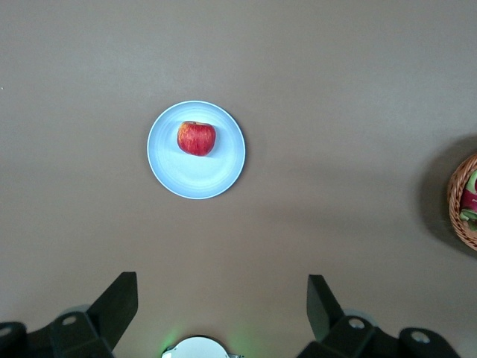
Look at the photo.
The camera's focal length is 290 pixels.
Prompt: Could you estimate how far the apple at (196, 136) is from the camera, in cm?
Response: Its depth is about 52.8 centimeters.

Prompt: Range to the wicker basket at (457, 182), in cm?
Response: It's roughly 54.5 centimeters from the lens.

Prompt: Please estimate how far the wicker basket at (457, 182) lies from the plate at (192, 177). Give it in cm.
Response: About 52.0 centimeters apart.

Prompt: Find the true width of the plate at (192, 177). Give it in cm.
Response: It measures about 19.9 centimeters.

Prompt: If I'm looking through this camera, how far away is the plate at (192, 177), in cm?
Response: It's 61.2 centimeters away.

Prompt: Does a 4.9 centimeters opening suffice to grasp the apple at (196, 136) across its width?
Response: No.

